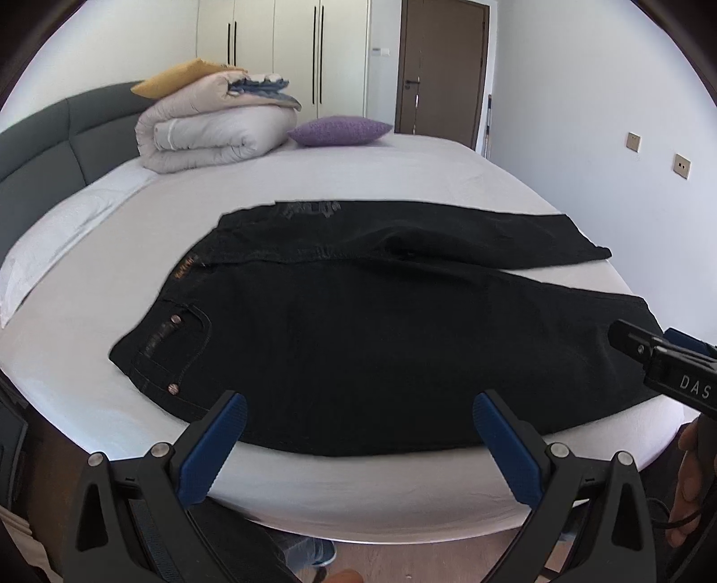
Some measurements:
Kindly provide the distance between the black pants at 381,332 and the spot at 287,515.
6.8 in
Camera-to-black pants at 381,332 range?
9.8 in
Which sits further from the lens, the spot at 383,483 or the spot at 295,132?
the spot at 295,132
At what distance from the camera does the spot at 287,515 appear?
6.0 in
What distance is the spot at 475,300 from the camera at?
11.2 in
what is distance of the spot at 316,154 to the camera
35.0 in
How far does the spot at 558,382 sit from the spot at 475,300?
5.0 in
